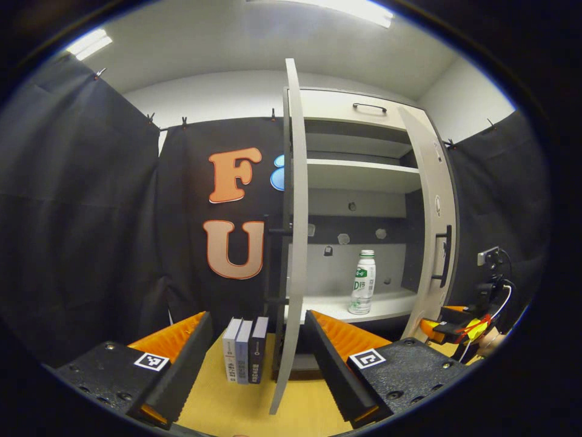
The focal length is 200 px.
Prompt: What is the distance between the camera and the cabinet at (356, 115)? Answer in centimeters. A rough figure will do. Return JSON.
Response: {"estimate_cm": 49}

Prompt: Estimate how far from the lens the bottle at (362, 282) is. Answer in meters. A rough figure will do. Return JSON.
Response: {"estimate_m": 0.46}

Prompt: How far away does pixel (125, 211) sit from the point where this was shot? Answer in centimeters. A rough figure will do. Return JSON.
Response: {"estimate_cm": 58}

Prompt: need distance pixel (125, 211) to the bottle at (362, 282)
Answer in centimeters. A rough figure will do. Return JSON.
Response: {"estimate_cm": 90}

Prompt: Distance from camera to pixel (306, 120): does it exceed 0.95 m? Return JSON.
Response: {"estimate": false}

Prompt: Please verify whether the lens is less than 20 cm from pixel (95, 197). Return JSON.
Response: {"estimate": false}

